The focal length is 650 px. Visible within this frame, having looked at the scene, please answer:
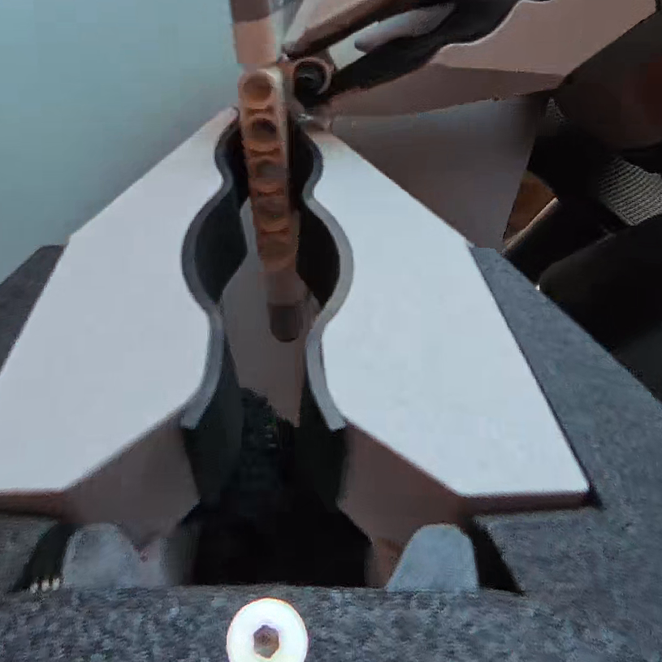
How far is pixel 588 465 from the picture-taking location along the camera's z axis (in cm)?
7.4

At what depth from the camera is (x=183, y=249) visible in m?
0.093

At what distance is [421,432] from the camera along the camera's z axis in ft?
0.246

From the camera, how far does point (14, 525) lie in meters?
0.065

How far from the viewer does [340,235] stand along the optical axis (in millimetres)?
98

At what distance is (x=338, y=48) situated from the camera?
27.7 centimetres

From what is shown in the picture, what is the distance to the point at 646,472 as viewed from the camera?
2.91 inches
